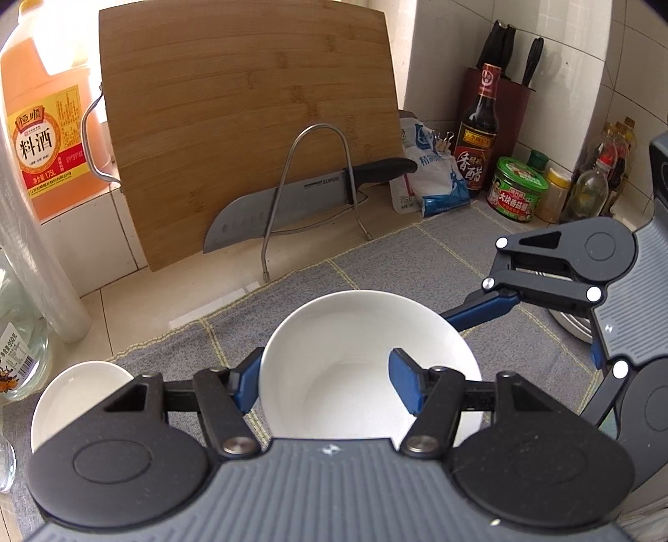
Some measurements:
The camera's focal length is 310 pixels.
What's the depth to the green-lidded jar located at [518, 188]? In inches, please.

16.9 in

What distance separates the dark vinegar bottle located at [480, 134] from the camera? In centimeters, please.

42.3 cm

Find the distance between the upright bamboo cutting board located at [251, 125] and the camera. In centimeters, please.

26.1 cm

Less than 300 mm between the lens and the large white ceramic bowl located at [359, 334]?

yep

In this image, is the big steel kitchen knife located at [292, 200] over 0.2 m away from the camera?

yep

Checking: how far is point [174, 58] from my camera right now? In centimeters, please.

19.0 cm

